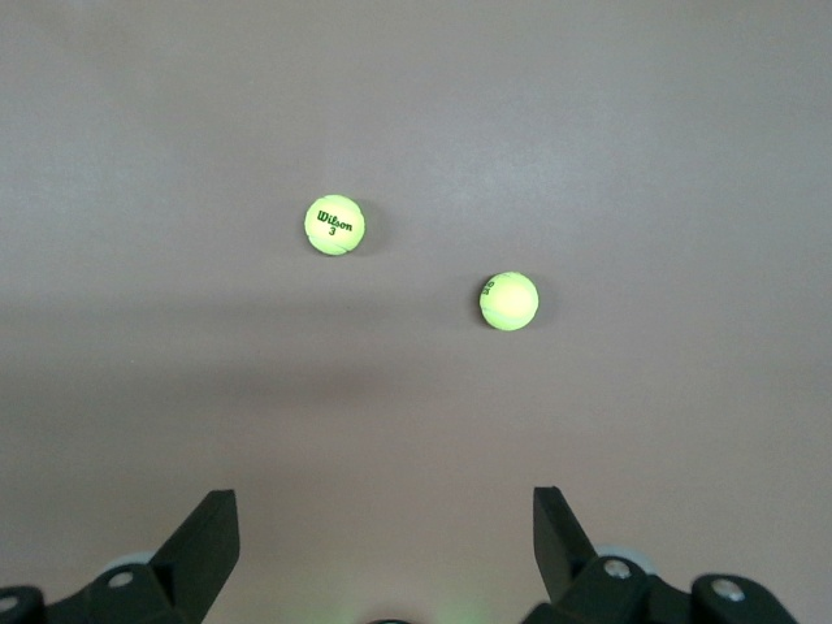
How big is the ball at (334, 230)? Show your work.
Actual size ~ 6.7 cm
Edges: (334, 195), (334, 255)
Size in pixels = 255 - 195 = 60 px
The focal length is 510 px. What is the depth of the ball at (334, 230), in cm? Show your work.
Depth = focal length * actual size / size in pixels = 510 * 6.7 / 60 = 57.0 cm
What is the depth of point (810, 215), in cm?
61.5
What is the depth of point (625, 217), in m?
0.617
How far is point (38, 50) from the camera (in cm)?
58.4
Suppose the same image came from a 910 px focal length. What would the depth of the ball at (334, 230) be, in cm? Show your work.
Depth = focal length * actual size / size in pixels = 910 * 6.7 / 60 = 101.6 cm
